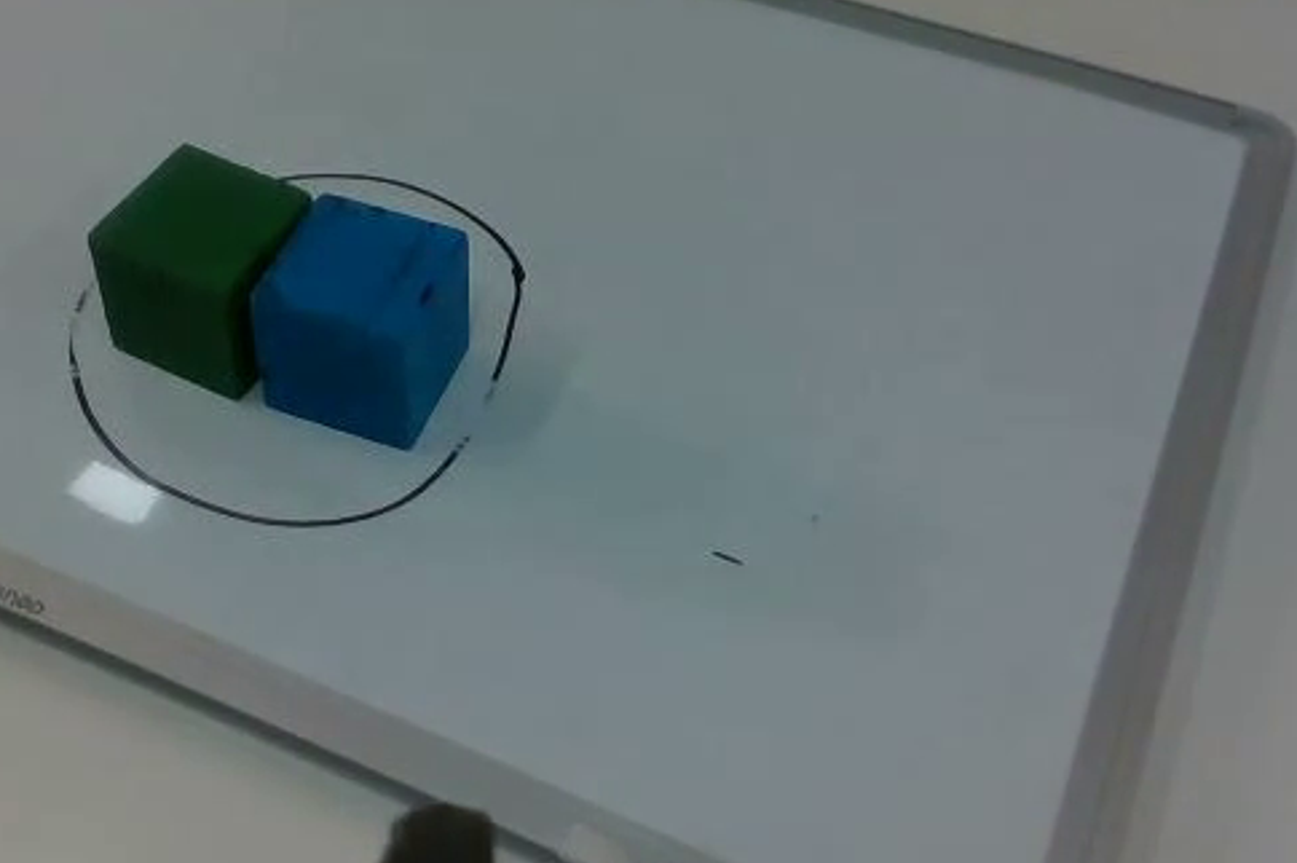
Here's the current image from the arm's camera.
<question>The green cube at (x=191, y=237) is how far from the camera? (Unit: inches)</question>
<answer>19.1 inches</answer>
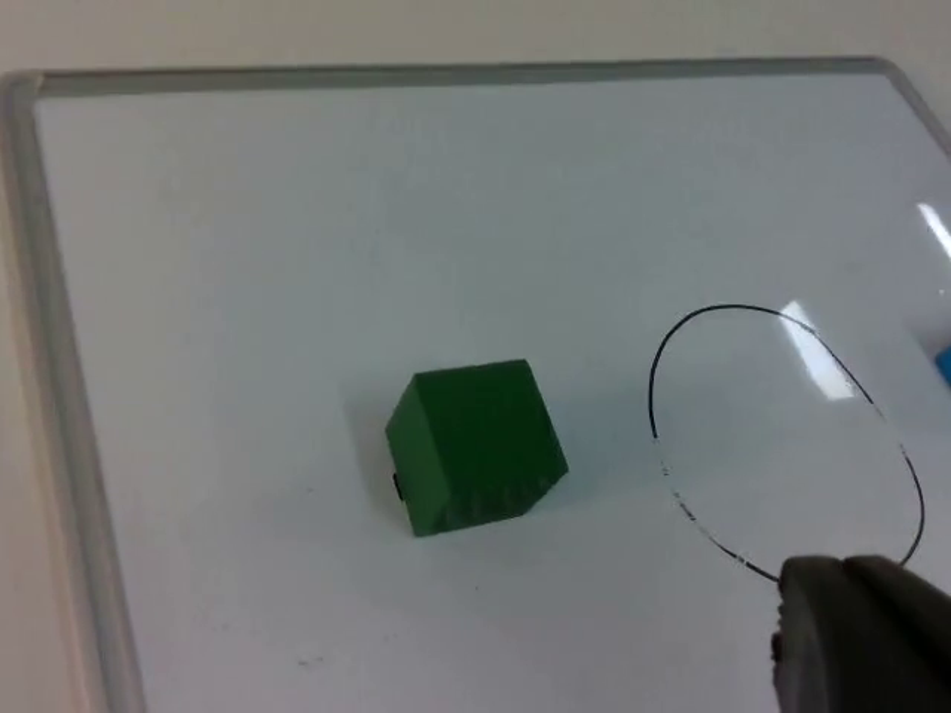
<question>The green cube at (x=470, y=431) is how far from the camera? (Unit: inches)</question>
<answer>13.2 inches</answer>
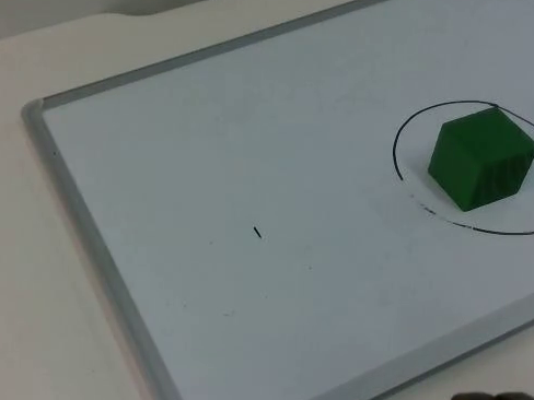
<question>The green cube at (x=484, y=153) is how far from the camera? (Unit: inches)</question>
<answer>18.7 inches</answer>
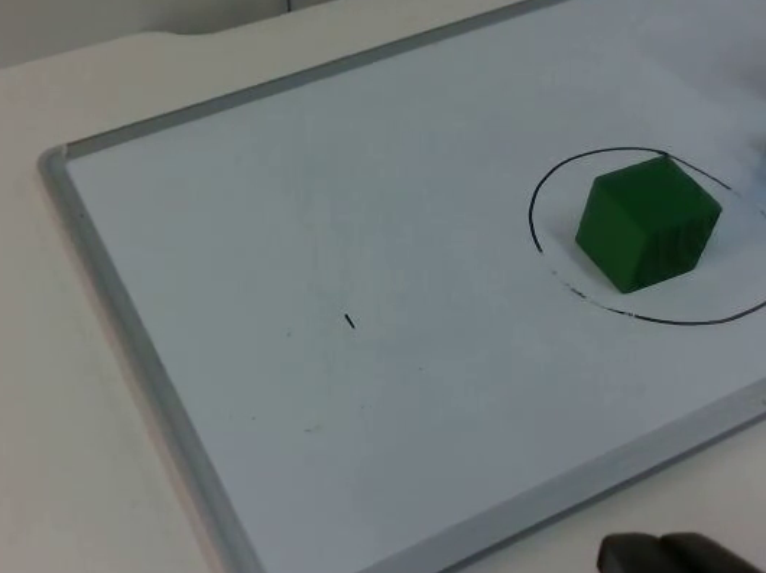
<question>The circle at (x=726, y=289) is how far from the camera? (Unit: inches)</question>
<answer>19.9 inches</answer>
